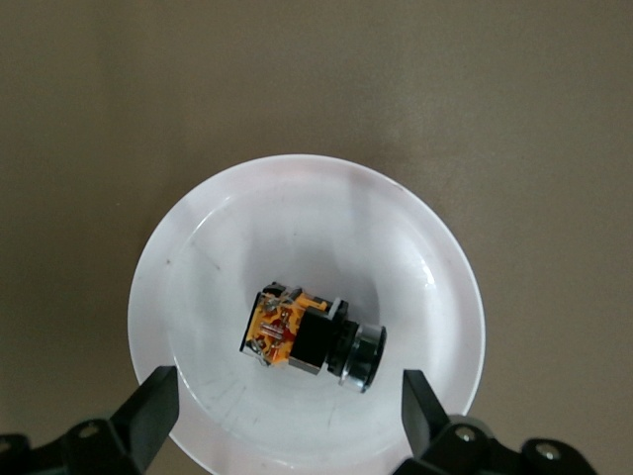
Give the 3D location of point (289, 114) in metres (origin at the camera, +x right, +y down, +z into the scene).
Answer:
(-0.016, -0.067, 0.204)

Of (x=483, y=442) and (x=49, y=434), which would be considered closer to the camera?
(x=483, y=442)

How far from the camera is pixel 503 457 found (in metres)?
0.102

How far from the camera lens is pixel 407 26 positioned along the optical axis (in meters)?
0.193

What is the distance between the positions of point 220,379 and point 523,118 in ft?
0.708

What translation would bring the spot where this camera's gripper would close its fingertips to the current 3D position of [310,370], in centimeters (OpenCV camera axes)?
(0.7, 0.0, 0.9)

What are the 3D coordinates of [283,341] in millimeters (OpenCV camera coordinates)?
(-16, 45, 168)

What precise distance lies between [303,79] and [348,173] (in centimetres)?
5.7

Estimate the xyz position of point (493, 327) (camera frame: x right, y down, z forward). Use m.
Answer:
(0.094, 0.047, 0.205)

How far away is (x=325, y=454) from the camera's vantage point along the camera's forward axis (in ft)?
0.708

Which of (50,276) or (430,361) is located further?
(50,276)

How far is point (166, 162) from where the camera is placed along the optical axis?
0.214 metres

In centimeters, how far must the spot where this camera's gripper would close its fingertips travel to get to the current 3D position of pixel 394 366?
6.8

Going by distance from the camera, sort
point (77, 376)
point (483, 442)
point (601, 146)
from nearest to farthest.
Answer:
point (483, 442) < point (601, 146) < point (77, 376)

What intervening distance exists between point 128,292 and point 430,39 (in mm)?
218

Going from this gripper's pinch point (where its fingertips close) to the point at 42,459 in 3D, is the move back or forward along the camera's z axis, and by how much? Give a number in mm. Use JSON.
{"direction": "back", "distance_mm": 62}

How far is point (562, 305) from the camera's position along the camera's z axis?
20.0 cm

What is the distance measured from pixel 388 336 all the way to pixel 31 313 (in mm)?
216

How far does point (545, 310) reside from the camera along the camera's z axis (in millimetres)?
201

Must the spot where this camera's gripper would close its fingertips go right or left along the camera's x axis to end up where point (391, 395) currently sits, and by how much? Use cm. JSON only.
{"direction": "right", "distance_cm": 5.0}

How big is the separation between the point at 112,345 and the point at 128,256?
56 millimetres

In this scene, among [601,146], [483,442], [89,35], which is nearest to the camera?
[483,442]

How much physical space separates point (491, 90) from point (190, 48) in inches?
6.30

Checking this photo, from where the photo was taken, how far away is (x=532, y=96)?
191mm

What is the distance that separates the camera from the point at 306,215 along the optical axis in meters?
0.204

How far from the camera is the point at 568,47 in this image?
187 mm
